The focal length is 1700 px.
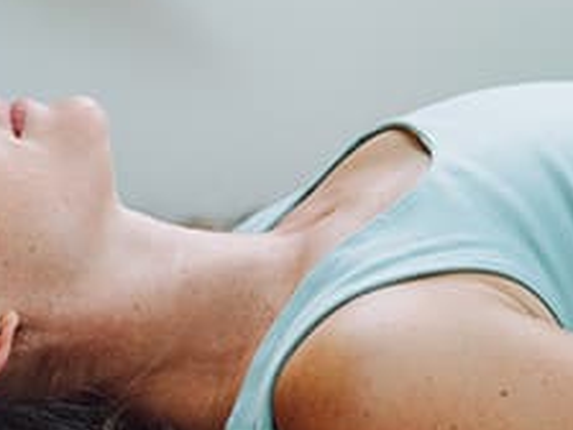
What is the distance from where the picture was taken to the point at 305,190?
125cm

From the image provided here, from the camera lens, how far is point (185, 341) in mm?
1093

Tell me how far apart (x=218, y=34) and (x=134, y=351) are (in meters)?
0.95

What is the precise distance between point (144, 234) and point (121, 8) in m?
0.93

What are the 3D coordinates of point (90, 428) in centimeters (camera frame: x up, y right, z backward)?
(-14, -12, -109)

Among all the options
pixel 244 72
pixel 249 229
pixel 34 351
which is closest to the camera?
pixel 34 351

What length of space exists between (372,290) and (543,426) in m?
0.14

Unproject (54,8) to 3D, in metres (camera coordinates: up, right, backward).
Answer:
(0.24, -0.27, -1.99)

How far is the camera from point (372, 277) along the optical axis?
0.99 metres

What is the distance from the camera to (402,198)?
3.48 ft

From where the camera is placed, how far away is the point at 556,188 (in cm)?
108

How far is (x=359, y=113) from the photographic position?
1.99 meters

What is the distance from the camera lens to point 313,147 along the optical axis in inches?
79.0

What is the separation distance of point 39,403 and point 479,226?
0.30 meters

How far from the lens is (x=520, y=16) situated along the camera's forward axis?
1.98 metres

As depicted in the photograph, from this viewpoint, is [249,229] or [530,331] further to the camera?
[249,229]

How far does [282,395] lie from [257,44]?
1071 millimetres

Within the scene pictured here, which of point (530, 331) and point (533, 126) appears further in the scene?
point (533, 126)

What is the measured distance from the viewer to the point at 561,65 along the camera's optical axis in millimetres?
1994

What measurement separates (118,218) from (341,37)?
3.02 ft

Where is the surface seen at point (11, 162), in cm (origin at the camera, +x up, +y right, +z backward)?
(3, -17, -107)

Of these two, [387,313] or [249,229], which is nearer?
[387,313]

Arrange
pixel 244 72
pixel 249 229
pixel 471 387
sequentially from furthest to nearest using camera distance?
pixel 244 72, pixel 249 229, pixel 471 387
